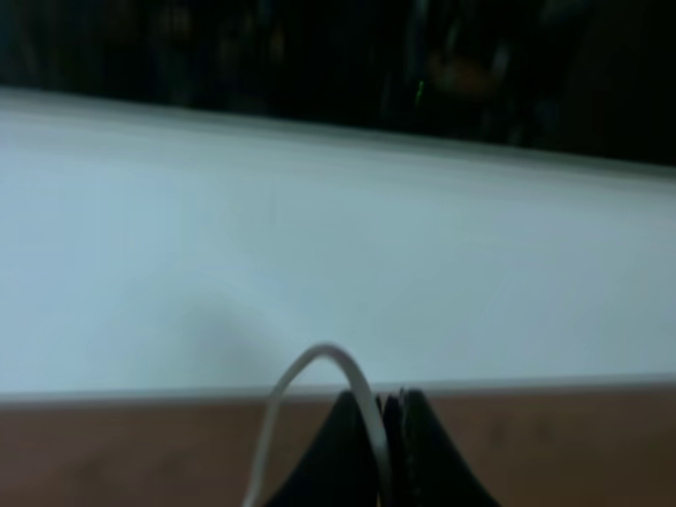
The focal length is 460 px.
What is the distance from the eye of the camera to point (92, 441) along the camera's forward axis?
600mm

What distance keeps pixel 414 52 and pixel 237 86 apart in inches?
8.89

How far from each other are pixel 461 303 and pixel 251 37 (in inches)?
16.71

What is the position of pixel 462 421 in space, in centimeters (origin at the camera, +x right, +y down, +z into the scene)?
(19.8, 26.7, 70.7)

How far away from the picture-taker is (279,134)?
1.485ft

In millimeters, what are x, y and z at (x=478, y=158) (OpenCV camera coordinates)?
(158, -107, 500)

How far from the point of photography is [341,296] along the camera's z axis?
0.571 m

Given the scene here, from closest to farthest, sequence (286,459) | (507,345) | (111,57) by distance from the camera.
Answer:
(111,57)
(286,459)
(507,345)

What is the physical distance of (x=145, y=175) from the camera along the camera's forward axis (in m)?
0.457

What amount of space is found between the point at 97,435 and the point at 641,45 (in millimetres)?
891

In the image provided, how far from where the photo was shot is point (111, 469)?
22.54 inches

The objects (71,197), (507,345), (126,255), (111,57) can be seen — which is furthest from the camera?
(507,345)

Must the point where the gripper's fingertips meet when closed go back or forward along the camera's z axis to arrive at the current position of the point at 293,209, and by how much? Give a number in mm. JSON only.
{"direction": "forward", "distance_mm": 401}

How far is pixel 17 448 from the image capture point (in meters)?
0.580

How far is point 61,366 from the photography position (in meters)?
0.573

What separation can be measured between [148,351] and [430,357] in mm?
374

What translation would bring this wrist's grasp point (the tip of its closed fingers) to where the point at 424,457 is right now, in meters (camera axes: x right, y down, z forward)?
(0.004, -0.005, -0.031)

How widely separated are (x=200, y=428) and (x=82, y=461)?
0.136 meters

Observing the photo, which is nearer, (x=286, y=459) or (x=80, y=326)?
(x=80, y=326)

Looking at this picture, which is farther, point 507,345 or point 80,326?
point 507,345

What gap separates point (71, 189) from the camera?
0.454 m

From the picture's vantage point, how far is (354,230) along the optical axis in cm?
52.2

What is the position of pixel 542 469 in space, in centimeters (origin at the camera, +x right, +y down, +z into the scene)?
(30.6, 32.3, 65.2)

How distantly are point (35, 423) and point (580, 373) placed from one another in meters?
0.806

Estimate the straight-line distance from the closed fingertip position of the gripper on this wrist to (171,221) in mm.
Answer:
433

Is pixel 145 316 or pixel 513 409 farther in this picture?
pixel 513 409

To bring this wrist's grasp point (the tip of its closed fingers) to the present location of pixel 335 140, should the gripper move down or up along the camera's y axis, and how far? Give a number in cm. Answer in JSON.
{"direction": "up", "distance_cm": 14.8}
